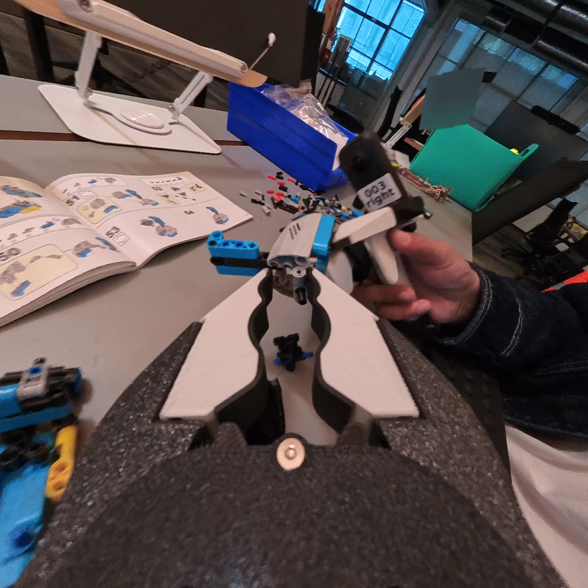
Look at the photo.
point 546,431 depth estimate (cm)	24.9
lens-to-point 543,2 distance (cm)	365.7
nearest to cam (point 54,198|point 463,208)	point 54,198
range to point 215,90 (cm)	313.4
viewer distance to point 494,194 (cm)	115.9
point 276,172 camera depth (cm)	51.5
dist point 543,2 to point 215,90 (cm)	502.6
